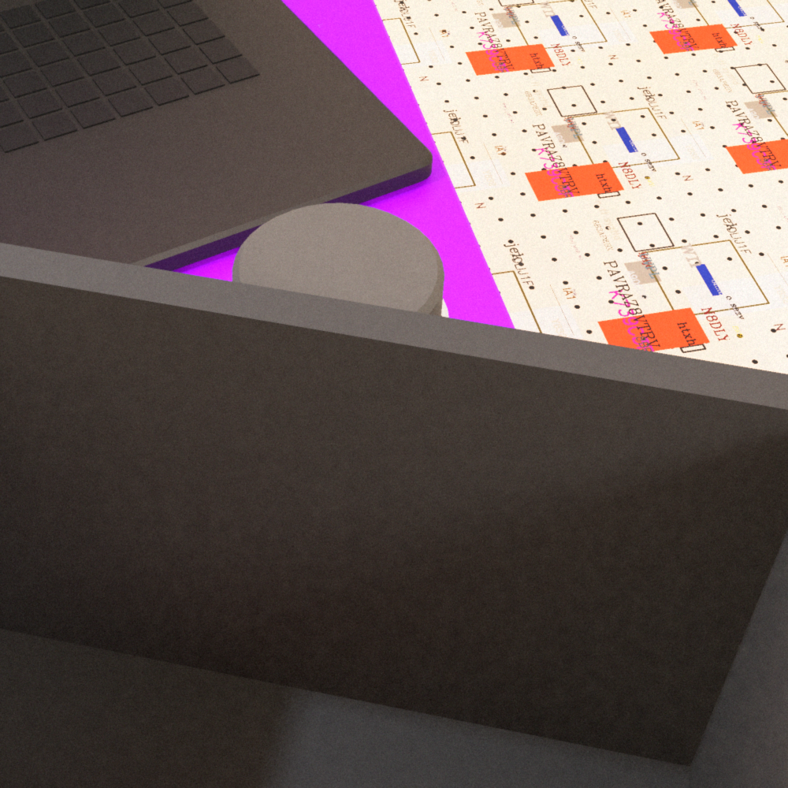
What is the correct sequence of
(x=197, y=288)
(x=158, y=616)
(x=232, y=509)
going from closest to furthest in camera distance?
(x=197, y=288)
(x=232, y=509)
(x=158, y=616)

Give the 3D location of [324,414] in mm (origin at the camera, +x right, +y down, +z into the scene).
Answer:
(-18, 5, 343)

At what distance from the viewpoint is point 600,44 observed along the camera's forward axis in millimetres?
1841

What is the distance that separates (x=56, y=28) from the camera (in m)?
0.686

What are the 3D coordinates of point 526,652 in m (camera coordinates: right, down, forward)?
(0.039, 0.077, 0.402)

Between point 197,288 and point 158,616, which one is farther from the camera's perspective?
point 158,616

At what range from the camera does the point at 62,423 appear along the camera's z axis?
0.367 metres

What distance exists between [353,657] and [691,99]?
1.470 metres

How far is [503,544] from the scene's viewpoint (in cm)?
36.7

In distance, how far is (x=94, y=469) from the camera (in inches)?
14.95

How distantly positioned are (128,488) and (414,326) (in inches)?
4.26

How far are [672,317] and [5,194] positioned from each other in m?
1.004

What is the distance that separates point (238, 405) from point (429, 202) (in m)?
0.296

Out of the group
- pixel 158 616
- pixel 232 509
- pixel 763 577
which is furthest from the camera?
pixel 158 616

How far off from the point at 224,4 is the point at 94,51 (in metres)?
0.077

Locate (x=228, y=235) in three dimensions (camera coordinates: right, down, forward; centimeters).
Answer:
(-7.2, -6.9, 58.7)

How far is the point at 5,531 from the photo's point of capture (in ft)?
1.352

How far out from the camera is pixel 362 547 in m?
0.381

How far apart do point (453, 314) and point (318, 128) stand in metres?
0.128

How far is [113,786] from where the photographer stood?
419 mm

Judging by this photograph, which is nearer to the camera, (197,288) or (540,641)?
(197,288)

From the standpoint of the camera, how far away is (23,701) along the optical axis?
0.438 m

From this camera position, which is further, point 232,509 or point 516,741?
point 516,741
